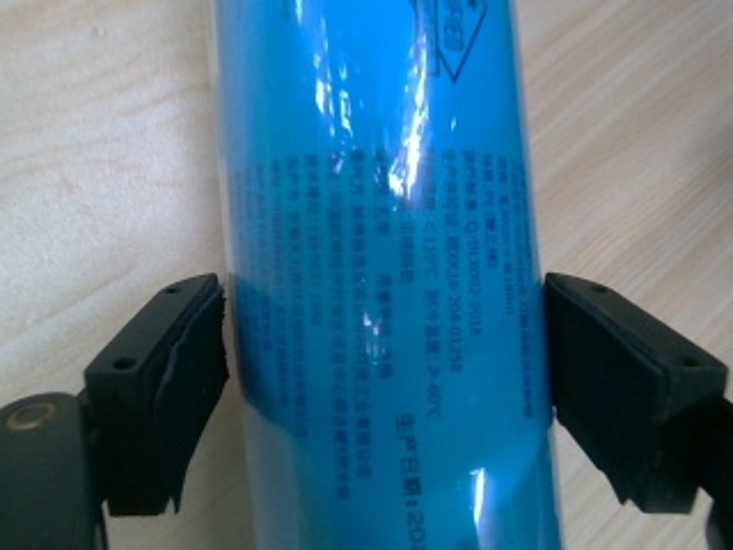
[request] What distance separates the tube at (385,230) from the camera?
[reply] Approximately 6.5 centimetres.
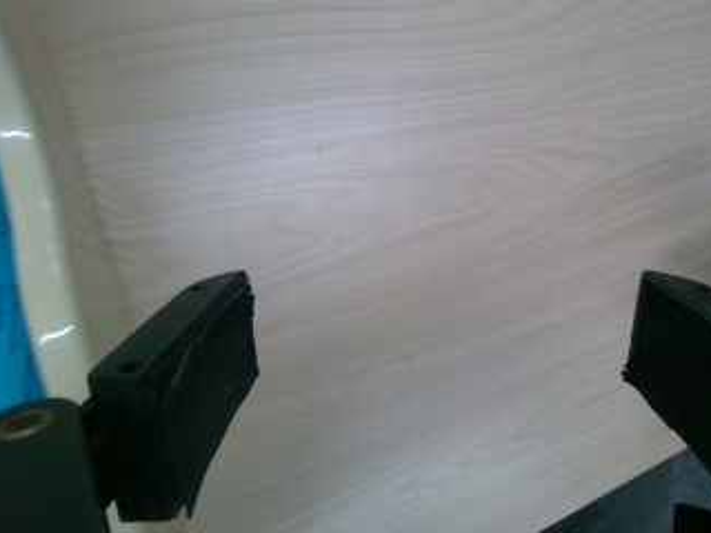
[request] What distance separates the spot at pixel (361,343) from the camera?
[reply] Approximately 29.6 centimetres.
